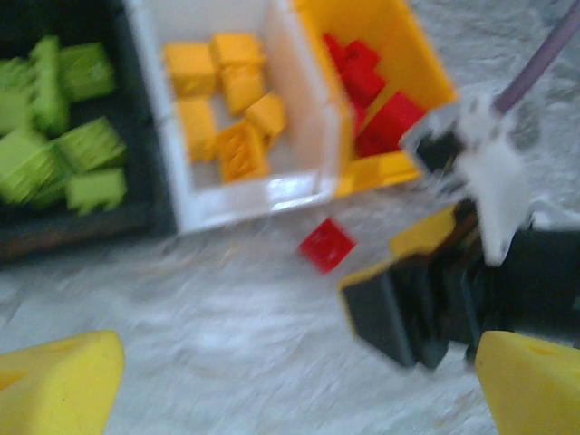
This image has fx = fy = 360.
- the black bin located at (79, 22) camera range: 258 mm
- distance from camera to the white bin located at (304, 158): 297 mm
